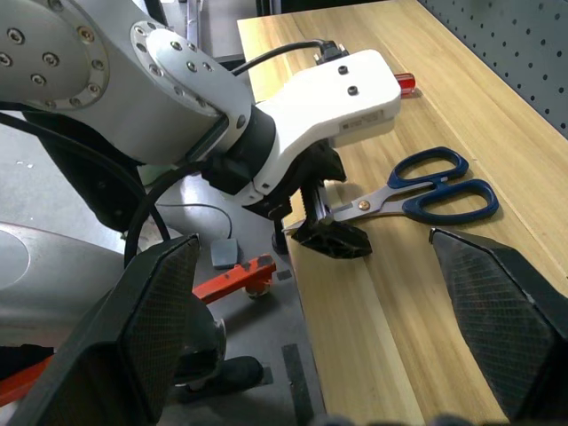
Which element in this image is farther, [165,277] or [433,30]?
[433,30]

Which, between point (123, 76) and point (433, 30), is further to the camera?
point (433, 30)

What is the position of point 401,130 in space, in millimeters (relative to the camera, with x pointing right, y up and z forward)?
(122, 83, 349)

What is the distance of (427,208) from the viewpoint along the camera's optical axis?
0.292m

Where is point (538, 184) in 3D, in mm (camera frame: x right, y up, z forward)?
(220, 26, 294)

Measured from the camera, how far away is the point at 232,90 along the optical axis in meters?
0.185

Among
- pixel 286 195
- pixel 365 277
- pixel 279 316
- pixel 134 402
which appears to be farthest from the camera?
pixel 279 316

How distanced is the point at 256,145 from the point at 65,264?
0.178m

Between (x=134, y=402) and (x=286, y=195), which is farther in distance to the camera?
(x=286, y=195)

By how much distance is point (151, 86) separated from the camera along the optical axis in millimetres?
149

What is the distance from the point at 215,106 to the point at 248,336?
0.847 metres

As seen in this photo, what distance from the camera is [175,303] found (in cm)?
8.3

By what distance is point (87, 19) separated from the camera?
0.132m

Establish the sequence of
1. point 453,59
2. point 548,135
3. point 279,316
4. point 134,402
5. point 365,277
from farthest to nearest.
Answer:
point 279,316
point 453,59
point 548,135
point 365,277
point 134,402

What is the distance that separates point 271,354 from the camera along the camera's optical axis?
89.9cm

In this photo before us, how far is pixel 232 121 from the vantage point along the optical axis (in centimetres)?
17.8

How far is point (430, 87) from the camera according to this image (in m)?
0.389

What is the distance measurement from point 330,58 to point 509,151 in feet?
0.682

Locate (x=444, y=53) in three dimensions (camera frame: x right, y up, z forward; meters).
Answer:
(0.204, 0.199, 0.429)

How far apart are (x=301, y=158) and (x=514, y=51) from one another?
320mm

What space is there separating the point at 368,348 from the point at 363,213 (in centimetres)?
10.7

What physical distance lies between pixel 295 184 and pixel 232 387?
774 millimetres

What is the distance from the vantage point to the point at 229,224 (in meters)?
1.131
